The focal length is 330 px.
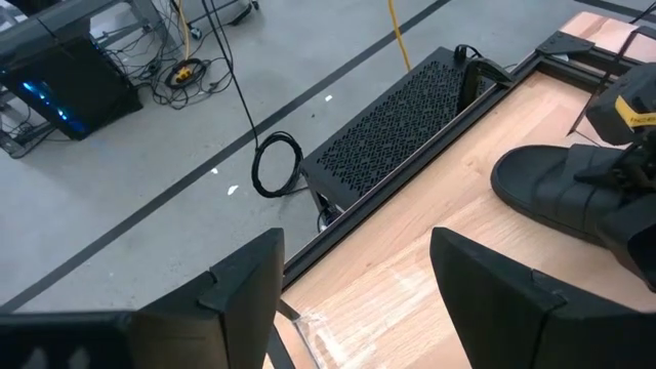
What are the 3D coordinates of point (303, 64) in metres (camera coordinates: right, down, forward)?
(-0.161, -0.749, 2.005)

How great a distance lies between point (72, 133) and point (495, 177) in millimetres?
2385

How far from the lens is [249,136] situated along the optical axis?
174.3 centimetres

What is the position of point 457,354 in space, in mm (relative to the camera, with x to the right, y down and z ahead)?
(129, 169, 334)

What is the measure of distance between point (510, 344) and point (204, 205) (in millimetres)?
1614

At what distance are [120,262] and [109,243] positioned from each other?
142 mm

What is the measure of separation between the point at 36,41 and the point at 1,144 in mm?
734

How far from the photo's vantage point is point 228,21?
2338 mm

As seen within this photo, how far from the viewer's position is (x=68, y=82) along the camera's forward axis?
70.87 inches

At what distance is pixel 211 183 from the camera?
1618mm

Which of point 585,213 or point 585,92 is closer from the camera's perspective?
point 585,213

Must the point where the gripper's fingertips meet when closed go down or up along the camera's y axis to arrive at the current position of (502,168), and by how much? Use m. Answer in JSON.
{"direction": "up", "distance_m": 0.043}

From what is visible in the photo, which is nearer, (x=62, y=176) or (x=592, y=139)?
(x=592, y=139)

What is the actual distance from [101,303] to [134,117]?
1.157 meters

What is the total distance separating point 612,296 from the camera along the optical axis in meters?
0.326

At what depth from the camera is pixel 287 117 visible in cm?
177.8

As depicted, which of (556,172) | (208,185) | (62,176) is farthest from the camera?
(62,176)

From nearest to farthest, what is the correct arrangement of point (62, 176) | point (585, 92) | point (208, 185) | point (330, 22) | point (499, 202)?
point (499, 202), point (585, 92), point (208, 185), point (62, 176), point (330, 22)

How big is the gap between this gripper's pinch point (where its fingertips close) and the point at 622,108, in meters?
0.228

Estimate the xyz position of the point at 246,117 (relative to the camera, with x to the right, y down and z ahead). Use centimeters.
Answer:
(-46.5, -39.0, 183.6)

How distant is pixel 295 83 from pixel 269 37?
1.792ft

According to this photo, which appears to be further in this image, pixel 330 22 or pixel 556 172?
pixel 330 22

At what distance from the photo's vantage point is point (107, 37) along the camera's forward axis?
6.661 ft

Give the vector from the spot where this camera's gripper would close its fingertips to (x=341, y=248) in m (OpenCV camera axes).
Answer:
(0.004, 0.058, 0.311)

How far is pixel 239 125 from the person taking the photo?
1.811m

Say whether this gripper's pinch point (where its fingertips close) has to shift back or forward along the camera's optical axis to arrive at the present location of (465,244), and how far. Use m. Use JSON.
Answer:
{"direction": "back", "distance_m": 0.018}

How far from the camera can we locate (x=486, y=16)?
1.899 m
